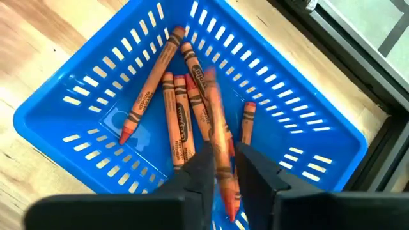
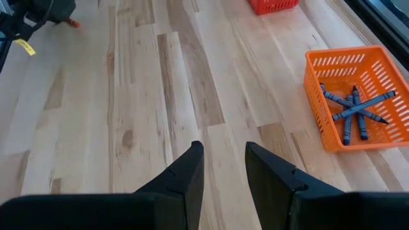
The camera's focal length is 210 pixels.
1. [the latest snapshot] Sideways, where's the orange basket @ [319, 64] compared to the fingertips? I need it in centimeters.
Right 15.9 centimetres.
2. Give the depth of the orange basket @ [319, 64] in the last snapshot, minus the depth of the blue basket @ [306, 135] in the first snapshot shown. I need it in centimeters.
16.3 centimetres.
